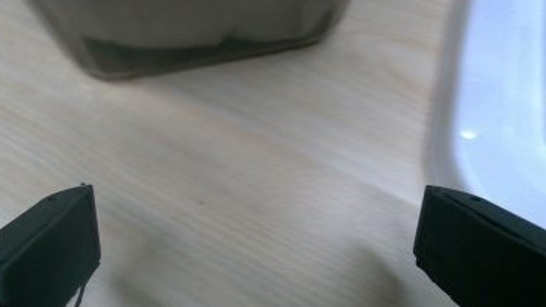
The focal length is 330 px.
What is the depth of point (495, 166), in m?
0.121
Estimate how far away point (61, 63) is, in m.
0.146
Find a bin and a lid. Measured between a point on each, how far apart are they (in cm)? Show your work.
Bin: at (199, 30), depth ≈ 12.4 cm
Lid: at (496, 106), depth ≈ 13.3 cm
Offset across the image ≈ 12.4 cm
Depth offset = 13.3 - 12.4 = 0.9 cm
Total distance = sqrt(offset across the image^2 + depth offset^2) = sqrt(12.4^2 + 0.9^2) = 12.4 cm
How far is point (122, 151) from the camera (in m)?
0.126
